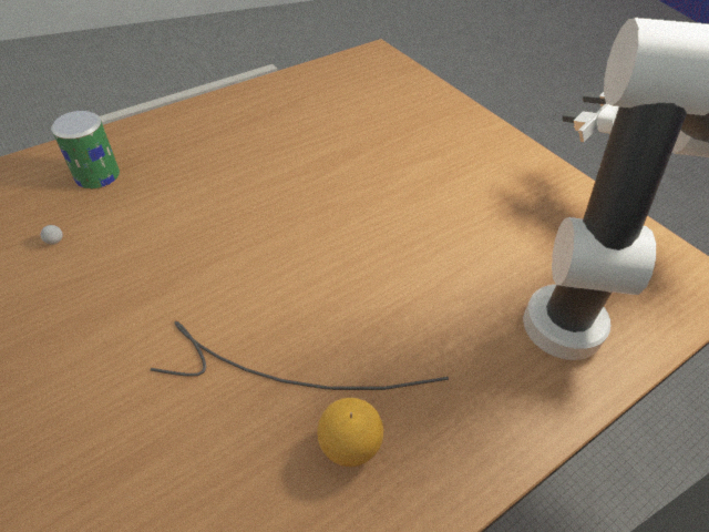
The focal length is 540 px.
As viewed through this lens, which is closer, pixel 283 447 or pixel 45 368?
pixel 283 447

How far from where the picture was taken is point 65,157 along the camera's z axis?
0.877 meters

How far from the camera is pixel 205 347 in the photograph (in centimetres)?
71.4

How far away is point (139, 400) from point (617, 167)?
0.609 metres

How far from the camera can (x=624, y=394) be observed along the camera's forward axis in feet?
2.258

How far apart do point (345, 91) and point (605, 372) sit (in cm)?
75.7

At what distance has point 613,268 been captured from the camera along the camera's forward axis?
0.606 meters

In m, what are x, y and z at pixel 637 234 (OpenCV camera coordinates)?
(0.313, -0.035, 0.601)

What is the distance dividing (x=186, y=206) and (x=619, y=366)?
2.271ft

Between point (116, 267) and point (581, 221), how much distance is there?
642 mm

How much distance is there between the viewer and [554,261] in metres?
0.676

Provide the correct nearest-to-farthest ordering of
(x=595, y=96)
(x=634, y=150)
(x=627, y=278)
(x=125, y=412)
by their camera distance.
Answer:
1. (x=634, y=150)
2. (x=627, y=278)
3. (x=125, y=412)
4. (x=595, y=96)

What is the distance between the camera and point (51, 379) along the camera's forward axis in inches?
26.83

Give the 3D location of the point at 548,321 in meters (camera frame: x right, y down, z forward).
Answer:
(0.256, 0.074, 0.717)

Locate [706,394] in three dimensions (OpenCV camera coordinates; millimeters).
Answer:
(1129, 411, 1745)

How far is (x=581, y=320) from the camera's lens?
68.8cm

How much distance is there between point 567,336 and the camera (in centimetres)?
70.3

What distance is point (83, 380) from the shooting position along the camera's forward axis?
68.2 centimetres

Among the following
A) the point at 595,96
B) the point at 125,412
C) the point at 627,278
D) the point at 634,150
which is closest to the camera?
the point at 634,150

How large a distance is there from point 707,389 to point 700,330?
1.235 metres

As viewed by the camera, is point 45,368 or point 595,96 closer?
point 45,368

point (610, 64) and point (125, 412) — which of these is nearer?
point (610, 64)

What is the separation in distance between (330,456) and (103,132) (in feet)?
2.094
